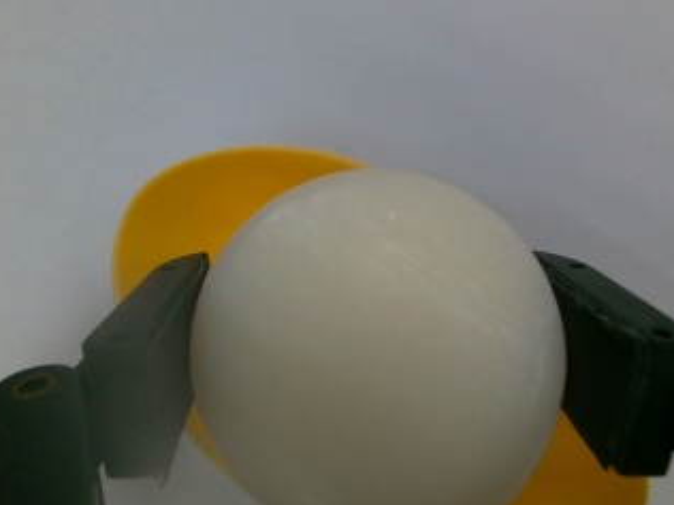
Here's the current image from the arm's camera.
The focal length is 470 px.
Determine whether the bowl at pixel column 195, row 212 is positioned at a distance of less than 7 centimeters from the camera. Return JSON. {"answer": false}
Please tell me the depth of the white ball at pixel column 376, row 344 as seen from the camera. In cm, please. Return JSON. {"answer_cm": 7.2}
From where the camera sits, does the point at column 94, row 282 lie nearer than the point at column 282, row 410? Return JSON. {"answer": false}
what depth is the point at column 634, row 288 at
In cm, please. Return JSON. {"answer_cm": 15.5}
what depth is the point at column 77, row 79 at
In cm, please. Return JSON. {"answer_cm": 19.9}
